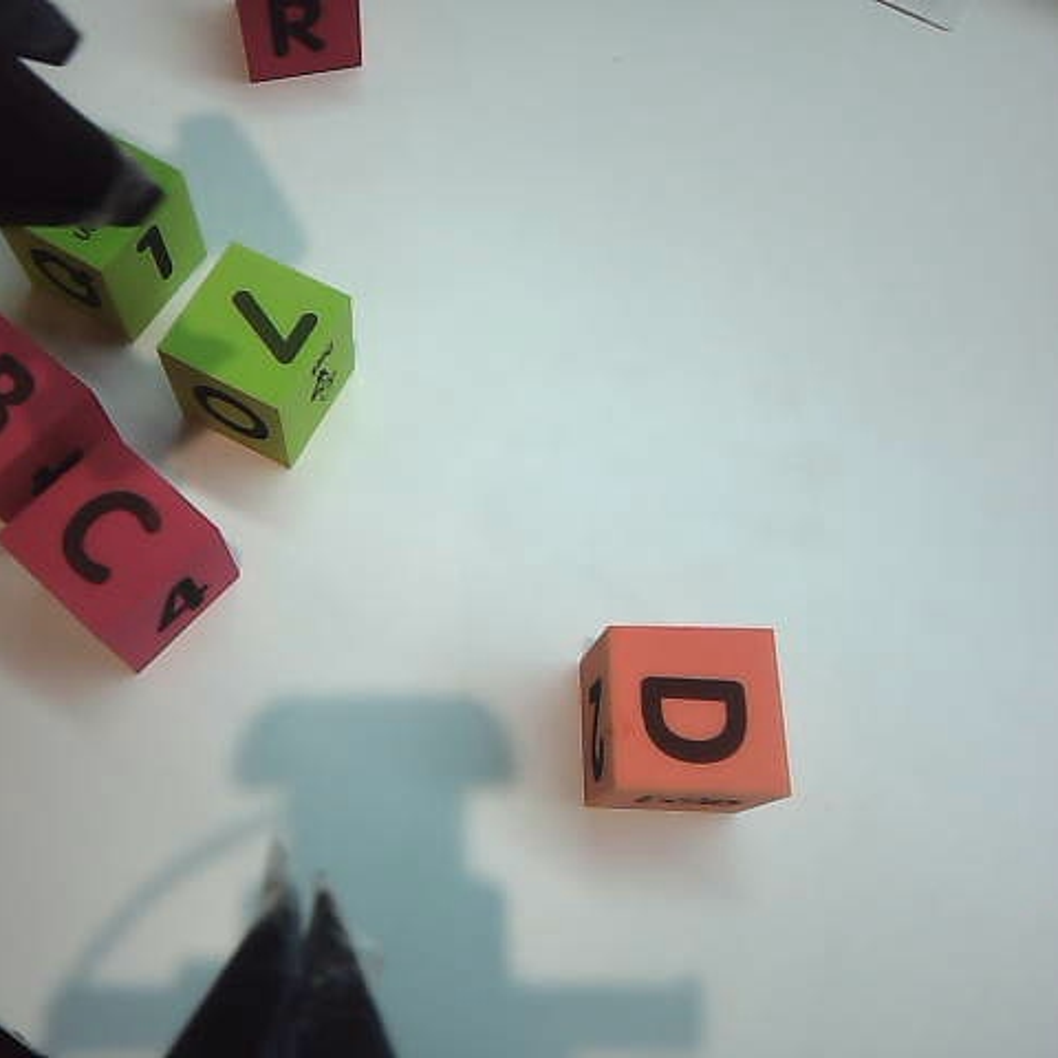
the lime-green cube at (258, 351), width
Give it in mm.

66 mm

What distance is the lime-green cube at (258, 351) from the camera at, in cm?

34.4 cm

